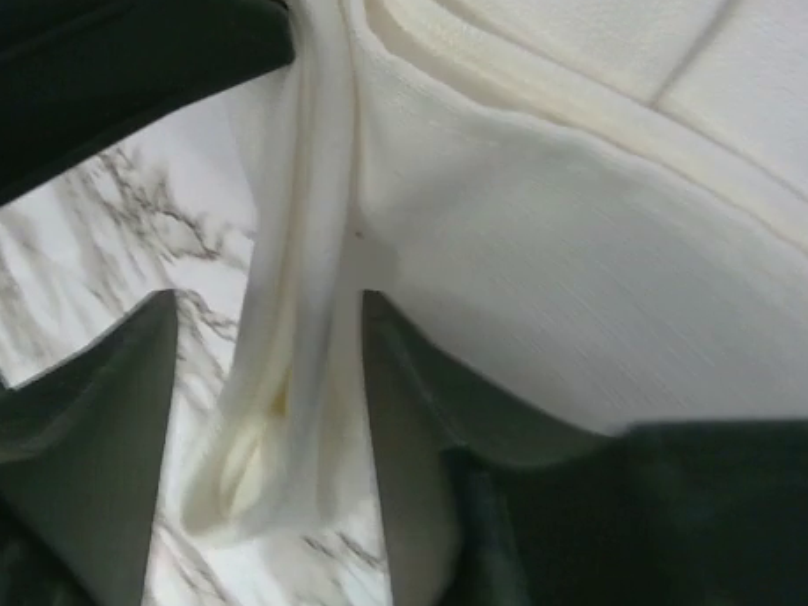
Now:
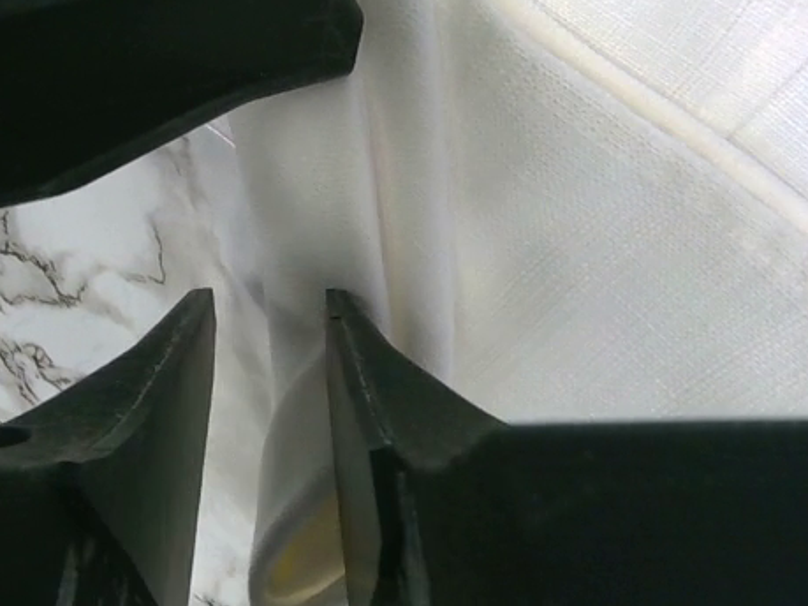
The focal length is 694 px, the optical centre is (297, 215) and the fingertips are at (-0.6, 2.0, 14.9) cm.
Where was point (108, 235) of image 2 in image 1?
[230, 199]
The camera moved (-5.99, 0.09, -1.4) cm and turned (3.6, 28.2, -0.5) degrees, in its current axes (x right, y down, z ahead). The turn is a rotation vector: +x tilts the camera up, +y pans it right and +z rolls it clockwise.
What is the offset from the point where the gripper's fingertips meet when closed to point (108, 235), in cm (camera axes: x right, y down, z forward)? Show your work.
In image 1: (230, 199)
Lens distortion: small
Corrected for the turn = (230, 199) rotated by (-3.6, -28.2, 0.5) degrees = (-166, 242)
Parallax in x = -166 - 108 = -274 px
Pixels from centre = -166 - 297 = -463 px
Depth = (focal length * move right - pixels from centre * move ahead) / parallax = (694 * (-5.99) - (-463) * (-1.4)) / (-274) = (-4157.06 - 648.2) / (-274) = -4805.26 / (-274) = 17.5 cm
Right of the camera = (x - centre x) * depth / focal length = (108 - 297) * 17.5 / 694 = -4.8 cm
Down from the camera = (y - centre y) * depth / focal length = (235 - 215) * 17.5 / 694 = 0.5 cm
Offset = (right, down, depth) - fingertips = (-4.8, 0.5, 17.5) - (-0.6, 2.0, 14.9) = (-4.2, -1.5, 2.6) cm
Would the fingertips close on that exact spot? no
